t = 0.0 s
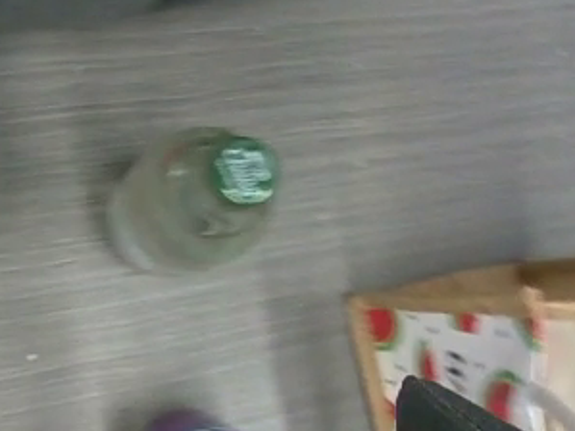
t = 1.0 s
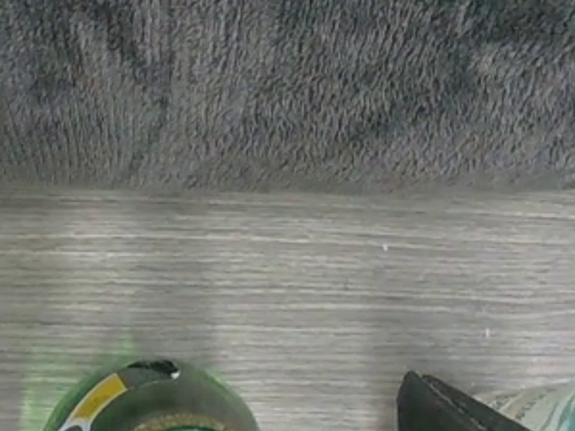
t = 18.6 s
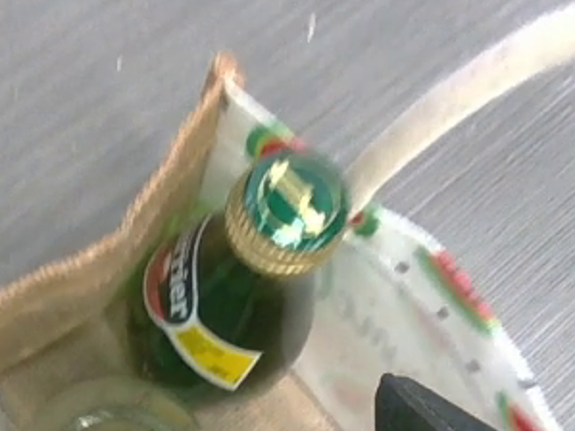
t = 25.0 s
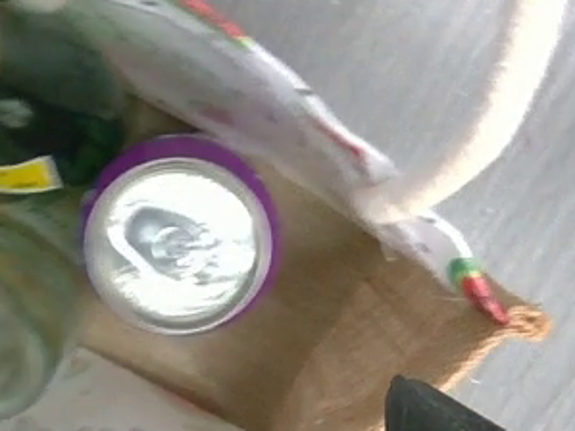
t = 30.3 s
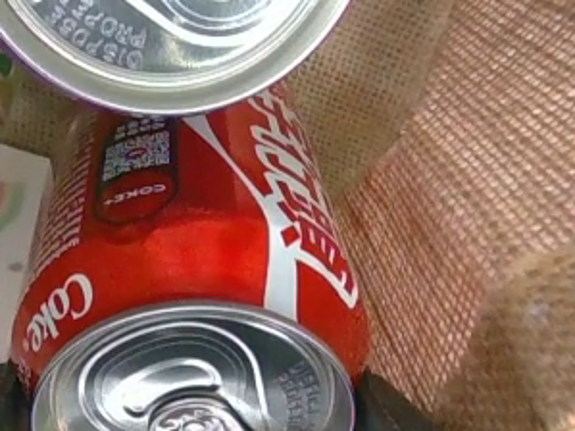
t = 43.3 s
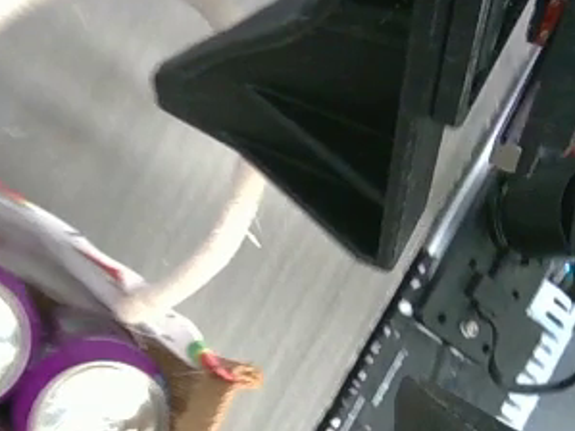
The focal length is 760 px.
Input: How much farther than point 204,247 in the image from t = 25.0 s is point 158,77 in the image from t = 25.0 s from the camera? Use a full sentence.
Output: With point 204,247 in the image from t = 25.0 s set to zero depth, point 158,77 in the image from t = 25.0 s sits at 4.4 centimeters.
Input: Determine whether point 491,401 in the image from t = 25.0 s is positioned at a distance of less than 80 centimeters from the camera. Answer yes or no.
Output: Yes.
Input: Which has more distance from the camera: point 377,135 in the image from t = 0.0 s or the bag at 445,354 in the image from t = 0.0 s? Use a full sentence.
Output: Measured from the camera, the farther of the bag at 445,354 in the image from t = 0.0 s and point 377,135 in the image from t = 0.0 s is point 377,135 in the image from t = 0.0 s.
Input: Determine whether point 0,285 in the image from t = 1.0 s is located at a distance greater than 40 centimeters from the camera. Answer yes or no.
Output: No.
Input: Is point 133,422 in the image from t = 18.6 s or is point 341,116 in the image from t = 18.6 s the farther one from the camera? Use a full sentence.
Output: Of the pair point 133,422 in the image from t = 18.6 s and point 341,116 in the image from t = 18.6 s, the one farther out is point 341,116 in the image from t = 18.6 s.
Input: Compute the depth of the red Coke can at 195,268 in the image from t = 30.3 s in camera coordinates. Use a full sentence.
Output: The camera sees the red Coke can at 195,268 in the image from t = 30.3 s at a depth of 11.1 centimeters.
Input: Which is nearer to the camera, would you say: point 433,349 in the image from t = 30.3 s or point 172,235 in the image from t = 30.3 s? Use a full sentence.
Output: Of point 433,349 in the image from t = 30.3 s and point 172,235 in the image from t = 30.3 s, the camera is closer to point 172,235 in the image from t = 30.3 s.
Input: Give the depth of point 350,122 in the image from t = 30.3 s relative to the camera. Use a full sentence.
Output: Point 350,122 in the image from t = 30.3 s appears at a camera distance of 23.5 centimeters.
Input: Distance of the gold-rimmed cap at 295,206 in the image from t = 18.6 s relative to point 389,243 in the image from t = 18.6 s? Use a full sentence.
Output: A string stretched from point 389,243 in the image from t = 18.6 s to the gold-rimmed cap at 295,206 in the image from t = 18.6 s would measure 6.3 centimeters.
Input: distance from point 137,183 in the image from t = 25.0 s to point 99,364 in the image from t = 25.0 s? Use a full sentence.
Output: From point 137,183 in the image from t = 25.0 s to point 99,364 in the image from t = 25.0 s it is 12.9 centimeters.
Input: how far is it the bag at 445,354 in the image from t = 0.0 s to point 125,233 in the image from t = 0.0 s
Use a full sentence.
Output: In the real scene, the bag at 445,354 in the image from t = 0.0 s and point 125,233 in the image from t = 0.0 s are separated by 17.9 centimeters, point to point.
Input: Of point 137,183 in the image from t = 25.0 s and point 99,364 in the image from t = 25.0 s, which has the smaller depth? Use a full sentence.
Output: Between point 137,183 in the image from t = 25.0 s and point 99,364 in the image from t = 25.0 s, the one closer to the camera is point 137,183 in the image from t = 25.0 s.
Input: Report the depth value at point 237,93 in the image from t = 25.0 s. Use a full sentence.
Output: From the lens, point 237,93 in the image from t = 25.0 s is about 23.8 centimeters away.
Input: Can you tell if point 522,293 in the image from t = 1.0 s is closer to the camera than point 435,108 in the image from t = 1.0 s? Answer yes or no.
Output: No.
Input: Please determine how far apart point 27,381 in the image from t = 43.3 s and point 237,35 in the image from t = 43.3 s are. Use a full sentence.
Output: The estimated distance from point 237,35 in the image from t = 43.3 s to point 27,381 in the image from t = 43.3 s is 17.6 centimeters.
